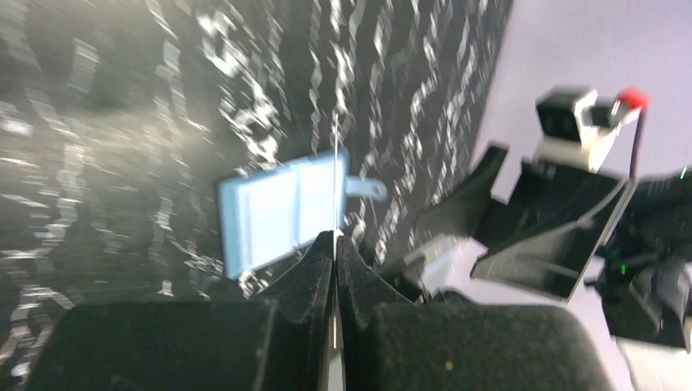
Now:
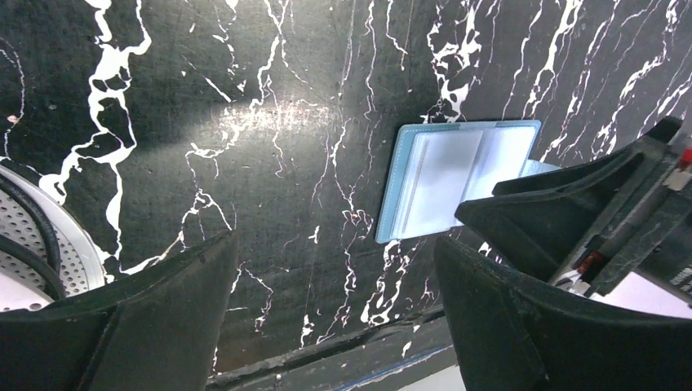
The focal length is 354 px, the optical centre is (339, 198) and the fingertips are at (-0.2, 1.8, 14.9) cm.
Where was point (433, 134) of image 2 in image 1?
[251, 185]
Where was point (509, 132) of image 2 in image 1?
[321, 163]
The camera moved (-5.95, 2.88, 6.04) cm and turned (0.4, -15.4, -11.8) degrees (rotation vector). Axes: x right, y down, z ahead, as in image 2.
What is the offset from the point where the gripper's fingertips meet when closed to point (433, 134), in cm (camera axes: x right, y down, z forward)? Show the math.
Same point in image 1: (251, 185)
Lens distortion: small
Without the rotation = (251, 185) rotated by (-0.4, 15.4, 11.8) degrees = (351, 180)
Parallax in x = 351 - 433 = -82 px
Pixels from centre = 351 - 339 = 12 px
Depth = (focal length · move right - pixels from centre · move ahead) / parallax = (354 · (-5.95) - 12 · 6.04) / (-82) = (-2106.3 - 72.48) / (-82) = -2178.78 / (-82) = 26.6 cm
Right of the camera = (x - centre x) · depth / focal length = (433 - 339) · 26.6 / 354 = 7.1 cm
Down from the camera = (y - centre y) · depth / focal length = (134 - 198) · 26.6 / 354 = -4.8 cm
From the fingertips = (right, down, depth) - fingertips = (7.1, -4.8, 26.6) - (-0.2, 1.8, 14.9) = (7.3, -6.6, 11.7) cm
Between the fingers? no
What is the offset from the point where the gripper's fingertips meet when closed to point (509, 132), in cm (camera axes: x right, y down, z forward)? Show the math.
Same point in image 1: (321, 163)
Lens distortion: small
Without the rotation = (321, 163) rotated by (-0.4, 15.4, 11.8) degrees = (424, 172)
Parallax in x = 424 - 509 = -85 px
Pixels from centre = 424 - 339 = 85 px
Depth = (focal length · move right - pixels from centre · move ahead) / parallax = (354 · (-5.95) - 85 · 6.04) / (-85) = (-2106.3 - 513.4) / (-85) = -2619.7 / (-85) = 30.8 cm
Right of the camera ≈ 14.9 cm
Down from the camera ≈ -5.9 cm
From the fingertips = (right, down, depth) - fingertips = (14.9, -5.9, 30.8) - (-0.2, 1.8, 14.9) = (15.1, -7.7, 15.9) cm
Between the fingers? no
